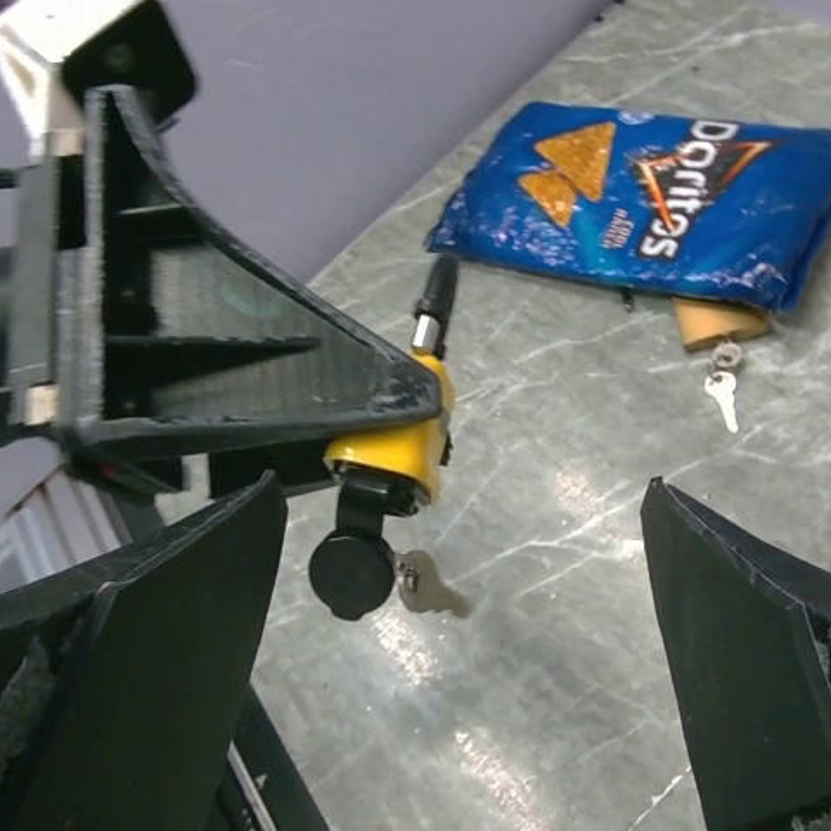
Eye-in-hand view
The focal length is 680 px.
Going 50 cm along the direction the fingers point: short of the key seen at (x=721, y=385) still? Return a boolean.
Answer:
False
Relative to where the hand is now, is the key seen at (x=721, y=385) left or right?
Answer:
Right
